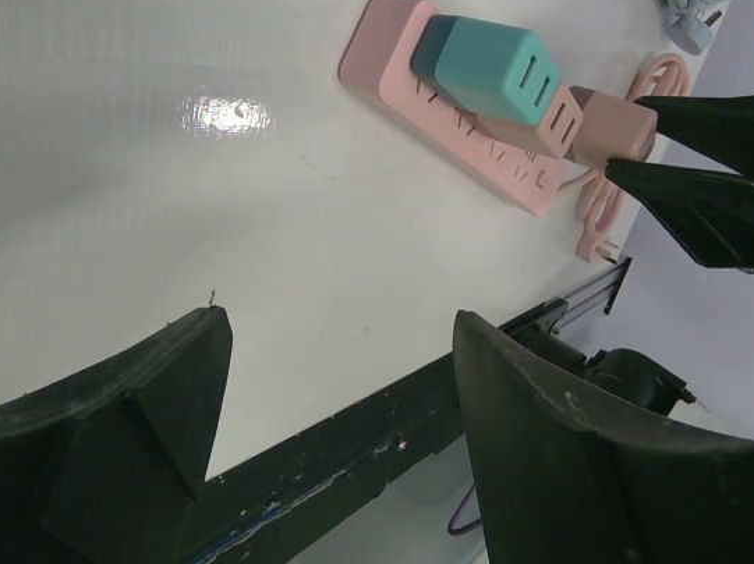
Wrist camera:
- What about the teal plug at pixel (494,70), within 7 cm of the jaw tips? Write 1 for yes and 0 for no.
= 0
